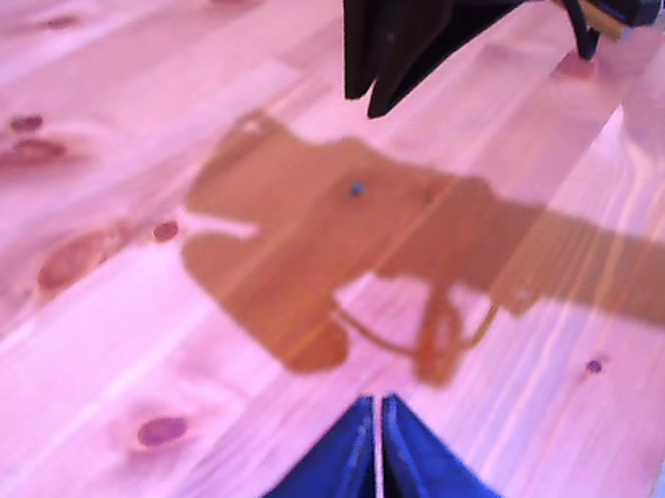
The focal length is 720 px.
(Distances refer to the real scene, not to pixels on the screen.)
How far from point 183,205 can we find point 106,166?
47 millimetres

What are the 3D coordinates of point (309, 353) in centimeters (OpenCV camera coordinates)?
(-0.9, 4.0, 27.8)

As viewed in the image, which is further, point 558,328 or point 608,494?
point 558,328

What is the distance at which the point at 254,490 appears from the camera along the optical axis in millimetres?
237

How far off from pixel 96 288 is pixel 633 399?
8.49 inches

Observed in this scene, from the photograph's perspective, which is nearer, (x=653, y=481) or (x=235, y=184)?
(x=653, y=481)

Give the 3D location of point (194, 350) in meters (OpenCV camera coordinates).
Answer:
(-0.053, 0.039, 0.277)

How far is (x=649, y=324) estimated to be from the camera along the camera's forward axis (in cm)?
30.0

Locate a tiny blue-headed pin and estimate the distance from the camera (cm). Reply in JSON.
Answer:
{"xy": [354, 189], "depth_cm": 35.2}

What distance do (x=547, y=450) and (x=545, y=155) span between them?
180 mm

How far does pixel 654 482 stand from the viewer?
24.8 centimetres

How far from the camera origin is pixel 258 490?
9.34 inches

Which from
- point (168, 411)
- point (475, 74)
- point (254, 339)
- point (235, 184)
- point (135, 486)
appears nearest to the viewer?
point (135, 486)

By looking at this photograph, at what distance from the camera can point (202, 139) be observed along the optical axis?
0.373m

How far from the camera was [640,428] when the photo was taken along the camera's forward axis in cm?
26.3

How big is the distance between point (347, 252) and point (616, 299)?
0.387 ft

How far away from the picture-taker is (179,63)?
424mm

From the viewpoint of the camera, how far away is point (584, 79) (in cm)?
44.0
